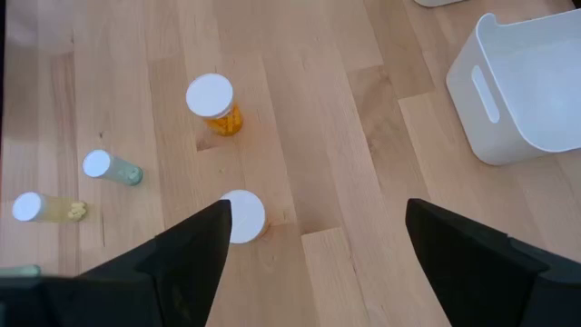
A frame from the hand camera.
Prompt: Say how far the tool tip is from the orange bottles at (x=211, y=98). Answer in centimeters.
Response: 20.4 centimetres.

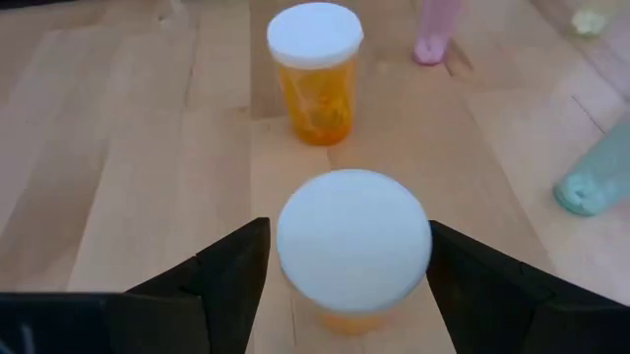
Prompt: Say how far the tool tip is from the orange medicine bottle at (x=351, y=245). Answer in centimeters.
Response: 2.1 centimetres.

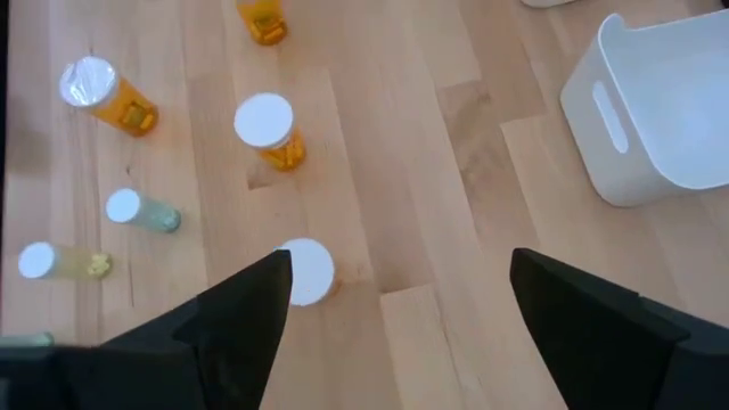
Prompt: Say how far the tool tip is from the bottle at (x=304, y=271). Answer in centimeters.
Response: 15.1 centimetres.

